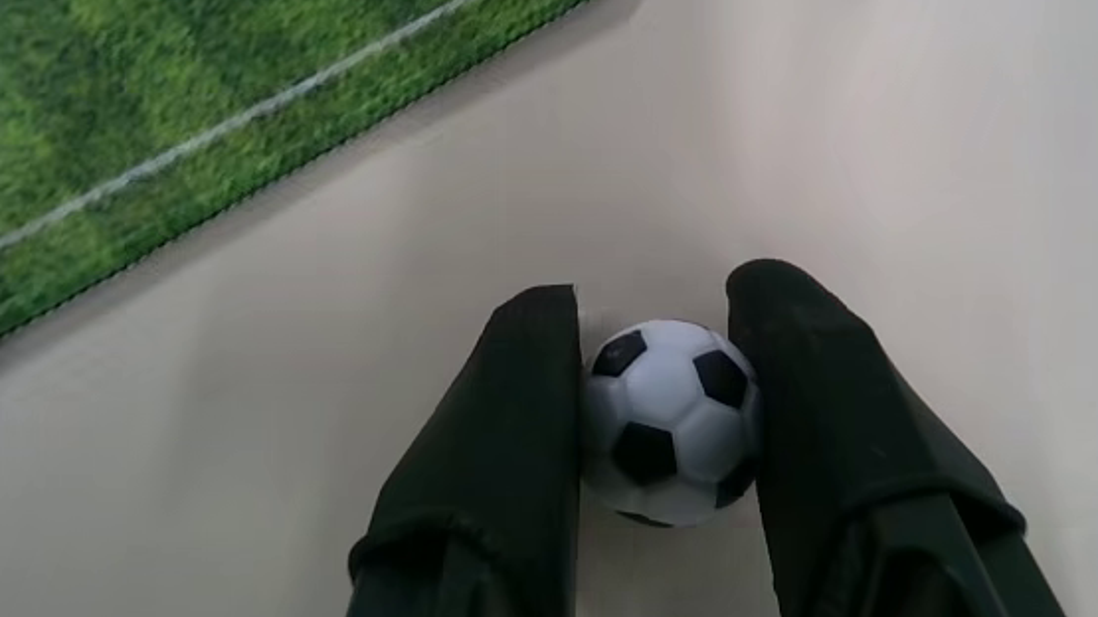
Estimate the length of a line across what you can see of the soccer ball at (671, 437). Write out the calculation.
Physical span ≈ 2.1 cm
Edges: (670, 524), (674, 321)
Apparent span = sqrt((674 - 670)^2 + (524 - 321)^2) = 203 px
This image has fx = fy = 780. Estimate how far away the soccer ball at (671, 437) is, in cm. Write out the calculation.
Distance = focal length * physical span / apparent span = 780 * 2.1 / 203 = 8.1 cm
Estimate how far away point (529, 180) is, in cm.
11.6
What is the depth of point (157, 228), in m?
0.103
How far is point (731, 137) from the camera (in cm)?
12.2
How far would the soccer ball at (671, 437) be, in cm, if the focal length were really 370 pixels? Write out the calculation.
Distance = focal length * physical span / apparent span = 370 * 2.1 / 203 = 3.8 cm
